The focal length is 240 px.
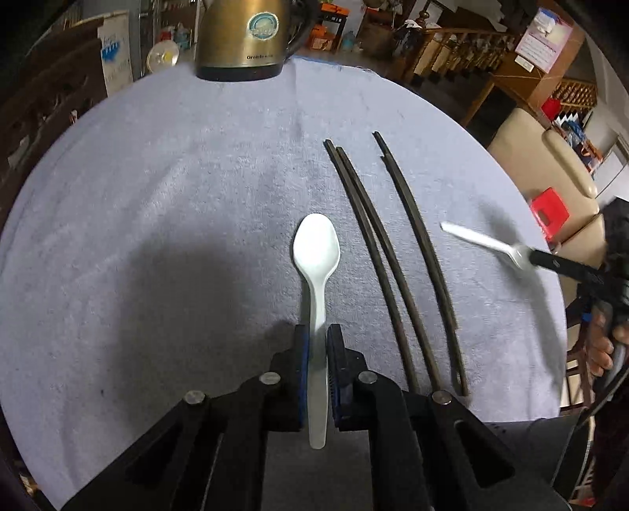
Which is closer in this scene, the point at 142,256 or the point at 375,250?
the point at 142,256

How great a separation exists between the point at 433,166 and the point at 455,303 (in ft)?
0.632

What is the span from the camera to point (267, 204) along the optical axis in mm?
179

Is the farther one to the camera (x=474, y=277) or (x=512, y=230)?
(x=512, y=230)

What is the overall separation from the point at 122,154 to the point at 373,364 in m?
0.303

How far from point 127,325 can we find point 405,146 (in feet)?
1.158

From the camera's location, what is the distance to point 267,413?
6.5cm

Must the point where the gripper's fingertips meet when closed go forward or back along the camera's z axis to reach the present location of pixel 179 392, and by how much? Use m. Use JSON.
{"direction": "back", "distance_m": 0.022}

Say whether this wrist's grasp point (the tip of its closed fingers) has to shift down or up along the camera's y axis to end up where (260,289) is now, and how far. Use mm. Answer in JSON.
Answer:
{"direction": "up", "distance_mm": 22}

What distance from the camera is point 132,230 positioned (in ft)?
0.468

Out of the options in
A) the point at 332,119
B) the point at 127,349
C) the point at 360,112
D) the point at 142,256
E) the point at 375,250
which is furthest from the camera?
the point at 360,112

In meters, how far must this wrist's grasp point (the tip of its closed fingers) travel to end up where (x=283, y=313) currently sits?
0.024

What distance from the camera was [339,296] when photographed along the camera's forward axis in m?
0.158

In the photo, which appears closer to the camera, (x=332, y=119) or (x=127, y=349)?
(x=127, y=349)

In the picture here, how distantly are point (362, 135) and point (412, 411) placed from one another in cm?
28.8

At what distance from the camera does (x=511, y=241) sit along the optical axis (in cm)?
25.4

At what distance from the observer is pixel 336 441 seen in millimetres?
116

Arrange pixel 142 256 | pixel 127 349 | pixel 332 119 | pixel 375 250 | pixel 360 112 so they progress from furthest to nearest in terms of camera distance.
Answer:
pixel 360 112 > pixel 332 119 > pixel 375 250 > pixel 142 256 > pixel 127 349

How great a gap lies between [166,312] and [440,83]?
133.45 inches

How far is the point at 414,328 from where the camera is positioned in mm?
160

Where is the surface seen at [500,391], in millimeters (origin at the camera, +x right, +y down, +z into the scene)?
(173, 113, 151)

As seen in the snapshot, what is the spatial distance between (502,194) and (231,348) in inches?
18.15

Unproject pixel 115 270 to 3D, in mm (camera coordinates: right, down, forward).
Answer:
(-139, 1, 127)

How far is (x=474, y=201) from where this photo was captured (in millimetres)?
265

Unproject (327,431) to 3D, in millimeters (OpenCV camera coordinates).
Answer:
(8, 94, 117)

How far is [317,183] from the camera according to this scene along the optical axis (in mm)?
201

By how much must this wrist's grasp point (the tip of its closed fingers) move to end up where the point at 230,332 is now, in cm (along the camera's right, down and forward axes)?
(-4.9, 0.2, 0.2)
